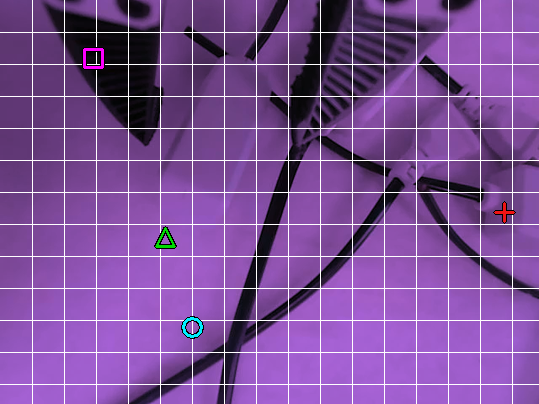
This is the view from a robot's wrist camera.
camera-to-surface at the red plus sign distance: 13.7 centimetres
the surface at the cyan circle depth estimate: 11.3 centimetres
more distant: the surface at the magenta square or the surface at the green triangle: the surface at the green triangle
